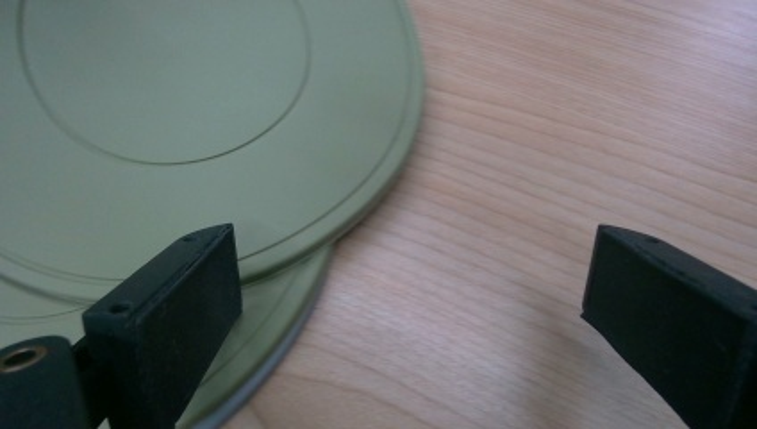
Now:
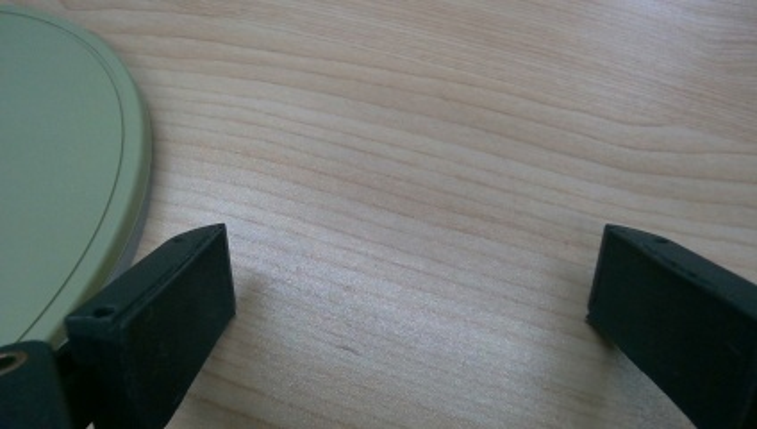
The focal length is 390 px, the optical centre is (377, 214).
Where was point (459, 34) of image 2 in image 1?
[617, 92]
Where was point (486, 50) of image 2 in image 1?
[644, 110]
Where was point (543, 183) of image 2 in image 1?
[713, 247]
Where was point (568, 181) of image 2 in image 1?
[739, 248]
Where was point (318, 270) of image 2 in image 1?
[501, 304]
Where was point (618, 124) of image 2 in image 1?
out of view
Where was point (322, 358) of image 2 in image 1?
[510, 388]
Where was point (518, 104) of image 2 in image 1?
[681, 166]
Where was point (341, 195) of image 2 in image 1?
[517, 235]
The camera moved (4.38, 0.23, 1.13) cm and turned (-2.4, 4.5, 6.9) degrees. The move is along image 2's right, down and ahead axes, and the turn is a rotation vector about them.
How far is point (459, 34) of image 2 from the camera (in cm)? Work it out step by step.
In image 1: (617, 92)
Lens distortion: small
Corrected for the turn = (617, 92) rotated by (2.4, -4.5, -6.9) degrees = (563, 54)
Shift in x = 563 - 459 = 104 px
Pixels from centre = 563 - 377 = 186 px
Depth = (focal length * move right - pixels from centre * move ahead) / shift = (390 * 4.38 - 186 * 1.13) / 104 = (1708.2 - 210.18) / 104 = 1498.02 / 104 = 14.4 cm
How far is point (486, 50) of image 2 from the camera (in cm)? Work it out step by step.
In image 1: (644, 110)
Lens distortion: small
Corrected for the turn = (644, 110) rotated by (2.4, -4.5, -6.9) degrees = (590, 69)
Shift in x = 590 - 486 = 104 px
Pixels from centre = 590 - 377 = 213 px
Depth = (focal length * move right - pixels from centre * move ahead) / shift = (390 * 4.38 - 213 * 1.13) / 104 = (1708.2 - 240.69) / 104 = 1467.51 / 104 = 14.1 cm
